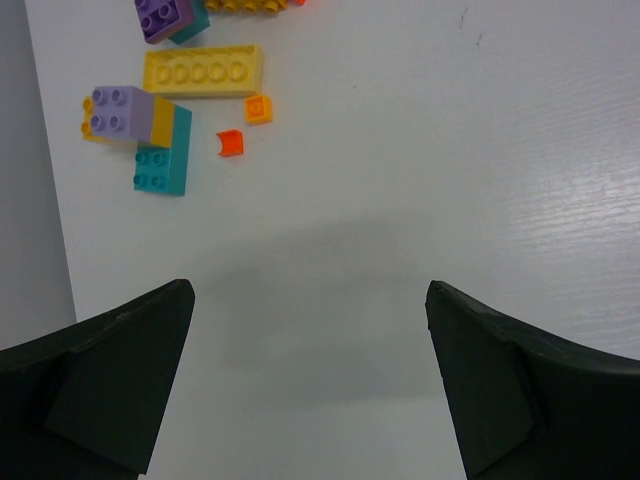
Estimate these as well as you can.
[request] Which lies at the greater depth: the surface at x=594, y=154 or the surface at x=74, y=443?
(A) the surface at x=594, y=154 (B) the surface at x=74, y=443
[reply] A
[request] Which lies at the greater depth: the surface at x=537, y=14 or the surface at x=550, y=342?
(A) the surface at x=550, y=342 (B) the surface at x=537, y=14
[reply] B
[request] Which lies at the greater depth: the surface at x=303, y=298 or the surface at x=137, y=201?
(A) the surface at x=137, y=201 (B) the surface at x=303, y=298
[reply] A
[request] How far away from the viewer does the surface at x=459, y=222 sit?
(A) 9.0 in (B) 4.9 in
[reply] A
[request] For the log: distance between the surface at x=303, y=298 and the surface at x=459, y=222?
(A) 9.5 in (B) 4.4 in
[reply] B
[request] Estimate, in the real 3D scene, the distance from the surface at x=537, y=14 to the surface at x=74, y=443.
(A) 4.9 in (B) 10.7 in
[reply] B
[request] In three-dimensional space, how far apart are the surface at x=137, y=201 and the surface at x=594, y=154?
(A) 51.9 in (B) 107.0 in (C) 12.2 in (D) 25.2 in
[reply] C
